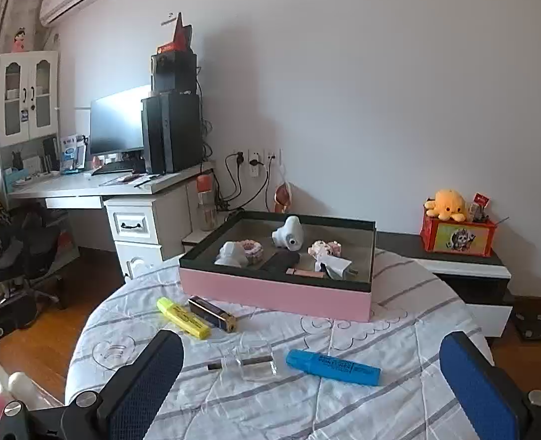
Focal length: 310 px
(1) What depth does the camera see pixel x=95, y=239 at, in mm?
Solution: The camera is 2147 mm from pixel x=95, y=239.
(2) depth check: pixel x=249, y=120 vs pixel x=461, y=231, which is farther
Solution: The more distant is pixel x=249, y=120.
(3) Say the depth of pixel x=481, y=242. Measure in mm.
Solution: It's 1115 mm away.
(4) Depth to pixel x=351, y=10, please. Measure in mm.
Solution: The camera is 1177 mm from pixel x=351, y=10.
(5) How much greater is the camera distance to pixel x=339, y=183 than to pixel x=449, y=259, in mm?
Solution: It's 321 mm deeper.
